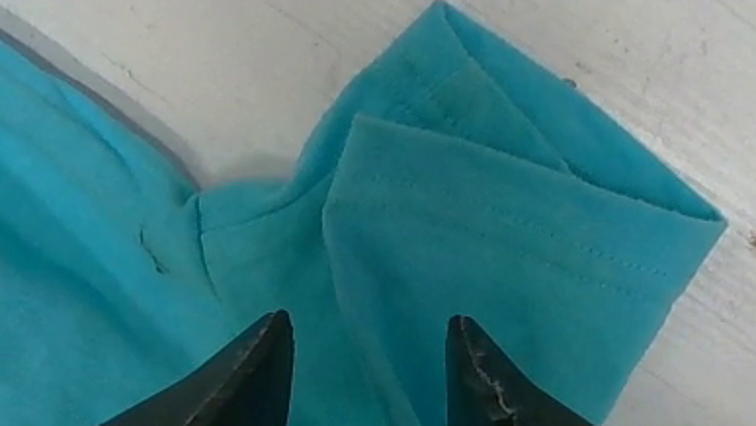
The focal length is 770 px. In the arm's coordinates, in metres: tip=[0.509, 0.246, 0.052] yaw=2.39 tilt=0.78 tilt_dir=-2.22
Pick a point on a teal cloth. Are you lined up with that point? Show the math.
Teal cloth: pixel (0, 270)
Where the gripper would land if lowered vertically: (377, 316)
Error right in the picture ≈ -0.082 m
Error up in the picture ≈ 0.009 m
Picture right, in the arm's axes = (cos(yaw), sin(yaw)) = (cos(2.39), sin(2.39)) = (-0.731, 0.683)
Picture up, in the arm's axes = (-sin(yaw), cos(yaw)) = (-0.683, -0.731)
Move = error right × picture right + error up × picture up = -0.082 × (-0.731, 0.683) + 0.009 × (-0.683, -0.731) = (0.054, -0.063) m
New position = tip + move = (0.509, 0.246) + (0.054, -0.063) = (0.563, 0.183) m
Length of the move = √(0.054² + (-0.063)²) = 0.083 m
Lined up (within 0.02 m)? 0.083 ≥ 0.02, so no
